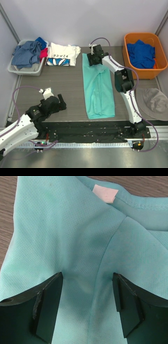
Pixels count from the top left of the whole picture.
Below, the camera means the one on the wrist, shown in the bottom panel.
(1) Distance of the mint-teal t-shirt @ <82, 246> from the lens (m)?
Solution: 0.14 m
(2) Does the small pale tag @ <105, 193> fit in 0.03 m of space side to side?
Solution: yes
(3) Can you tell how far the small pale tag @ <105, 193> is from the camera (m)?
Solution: 0.14 m
